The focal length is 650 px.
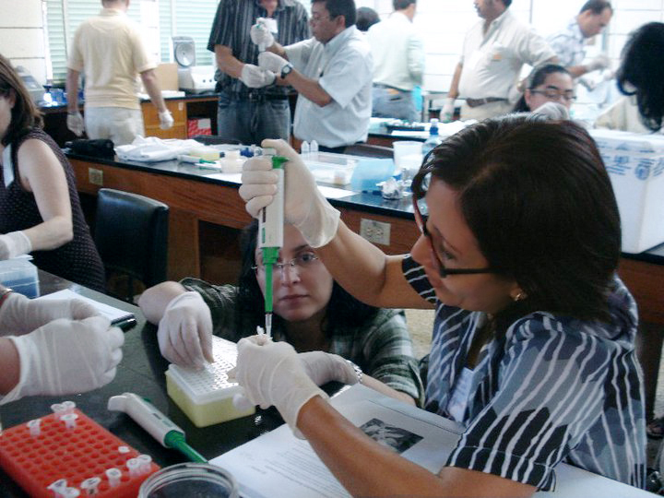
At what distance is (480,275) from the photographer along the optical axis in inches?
32.8

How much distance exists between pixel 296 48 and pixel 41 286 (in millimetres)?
2508

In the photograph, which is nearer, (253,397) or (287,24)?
(253,397)

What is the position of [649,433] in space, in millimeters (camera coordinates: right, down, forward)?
(1047, 609, 2146)

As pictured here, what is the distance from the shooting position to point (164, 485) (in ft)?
2.30

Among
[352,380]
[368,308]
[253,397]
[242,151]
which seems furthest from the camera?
[242,151]

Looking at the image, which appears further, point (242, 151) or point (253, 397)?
point (242, 151)

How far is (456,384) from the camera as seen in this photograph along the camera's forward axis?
1049 millimetres

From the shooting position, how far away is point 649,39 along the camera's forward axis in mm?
2643

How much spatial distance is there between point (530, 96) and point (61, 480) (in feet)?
9.15

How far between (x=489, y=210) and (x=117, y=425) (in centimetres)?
58

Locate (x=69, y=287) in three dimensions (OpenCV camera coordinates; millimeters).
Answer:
(-624, 91, 1549)

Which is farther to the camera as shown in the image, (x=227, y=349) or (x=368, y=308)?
(x=368, y=308)

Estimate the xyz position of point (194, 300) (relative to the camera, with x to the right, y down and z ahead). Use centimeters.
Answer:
(-26, 10, 122)

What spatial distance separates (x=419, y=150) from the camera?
9.21ft

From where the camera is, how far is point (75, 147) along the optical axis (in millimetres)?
3203

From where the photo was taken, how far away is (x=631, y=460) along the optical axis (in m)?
0.87

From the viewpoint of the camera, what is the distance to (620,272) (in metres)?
1.81

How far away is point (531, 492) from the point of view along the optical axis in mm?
736

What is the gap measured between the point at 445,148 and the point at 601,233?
23 centimetres

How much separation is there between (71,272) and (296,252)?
975mm

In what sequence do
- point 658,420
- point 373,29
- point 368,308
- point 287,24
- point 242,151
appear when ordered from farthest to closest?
point 373,29 > point 287,24 > point 242,151 > point 658,420 > point 368,308

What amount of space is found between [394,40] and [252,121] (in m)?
1.69
